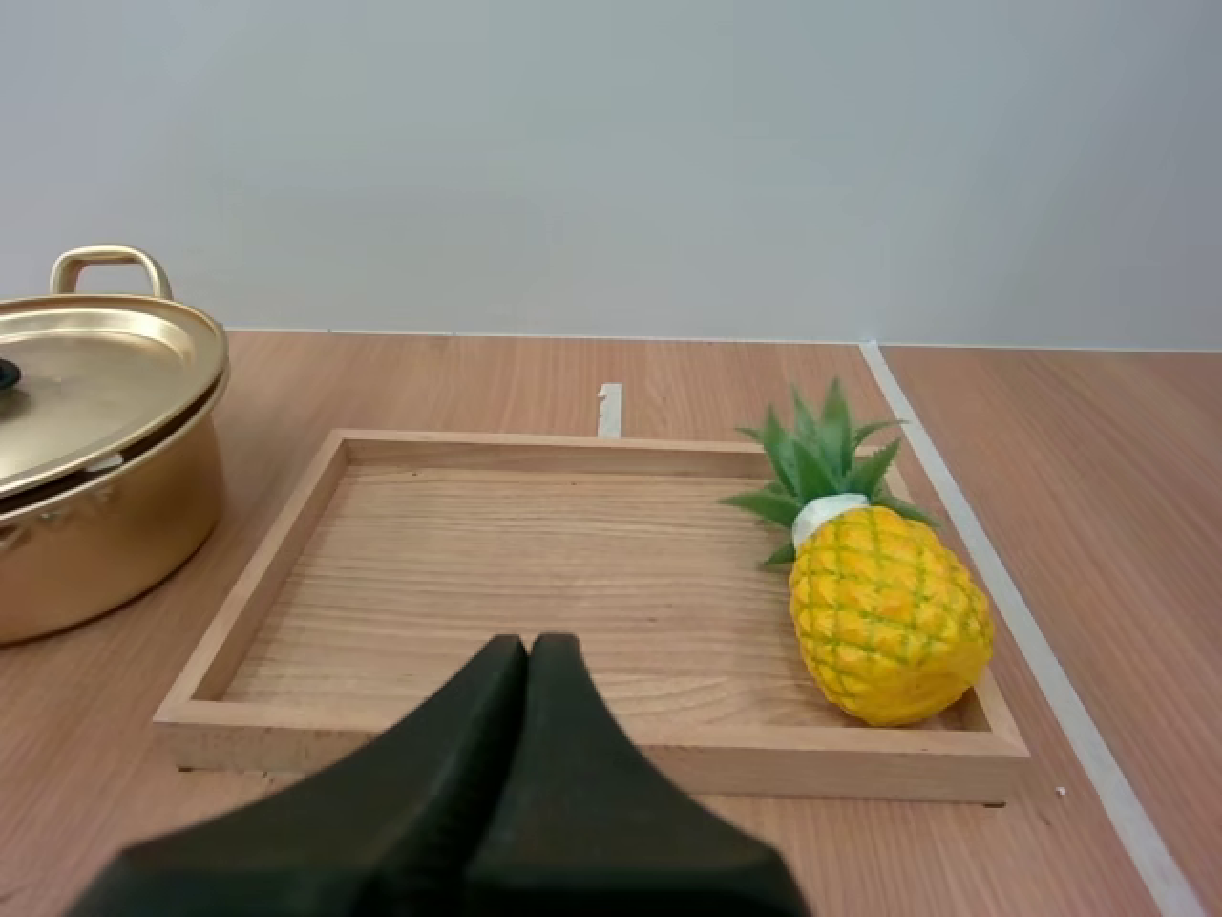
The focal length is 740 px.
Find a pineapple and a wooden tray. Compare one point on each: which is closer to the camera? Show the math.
Pineapple: at (888, 612), depth ~ 20.9 cm
Wooden tray: at (417, 545), depth ~ 30.6 cm
Compare the depths: 20.9 < 30.6
Closer to the camera: pineapple
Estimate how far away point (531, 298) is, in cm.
46.5
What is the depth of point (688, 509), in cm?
32.7
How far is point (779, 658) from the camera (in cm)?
26.2
